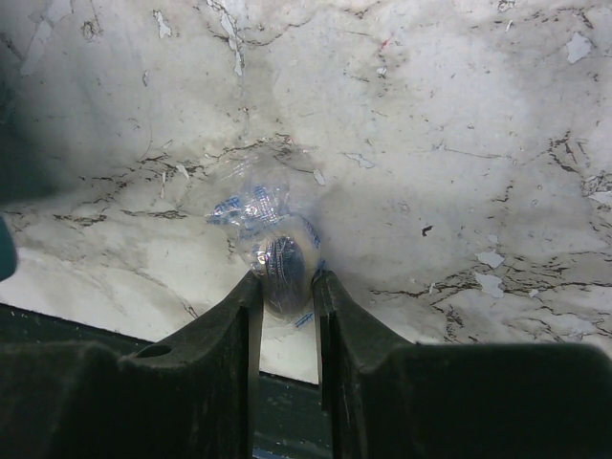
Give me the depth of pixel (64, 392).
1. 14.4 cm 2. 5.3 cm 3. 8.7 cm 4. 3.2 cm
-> 4
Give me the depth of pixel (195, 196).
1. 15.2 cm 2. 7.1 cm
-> 1
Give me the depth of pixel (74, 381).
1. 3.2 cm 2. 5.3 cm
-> 1
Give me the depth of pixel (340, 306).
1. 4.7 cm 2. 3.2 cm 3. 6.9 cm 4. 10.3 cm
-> 4
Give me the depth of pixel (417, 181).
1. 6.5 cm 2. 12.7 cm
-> 2
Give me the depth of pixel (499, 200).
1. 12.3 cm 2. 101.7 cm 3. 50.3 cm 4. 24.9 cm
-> 1
